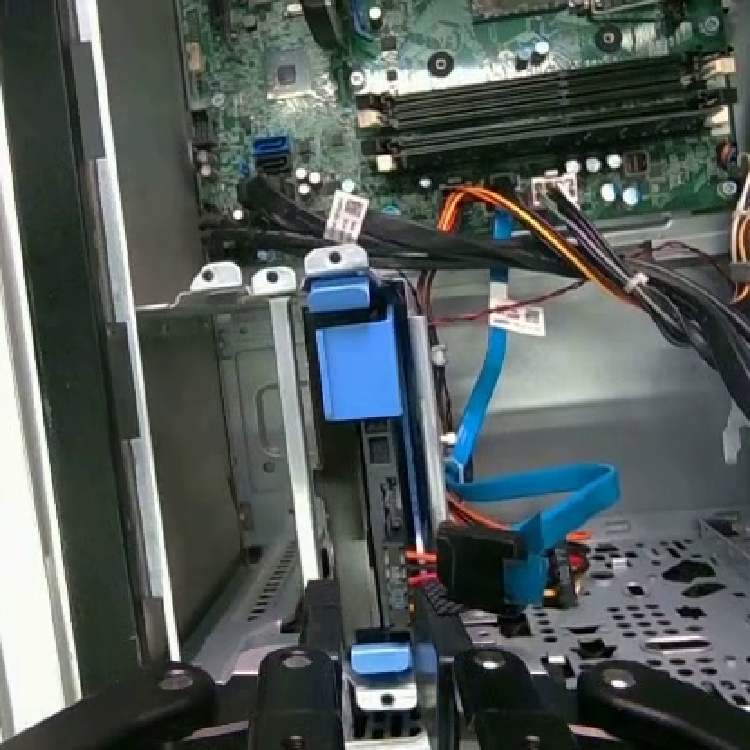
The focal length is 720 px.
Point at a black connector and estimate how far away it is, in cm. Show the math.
Location: (476, 555)
Edges: (474, 608), (484, 527)
Size in the image = sqrt((484 - 474)**2 + (608 - 527)**2) = 82 px
Physical size ~ 1.4 cm
Depth = focal length * physical size / size in the image = 720 * 1.4 / 82 = 12.3 cm
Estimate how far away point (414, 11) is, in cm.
32.9
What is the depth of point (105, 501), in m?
0.191
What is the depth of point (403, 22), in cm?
33.0
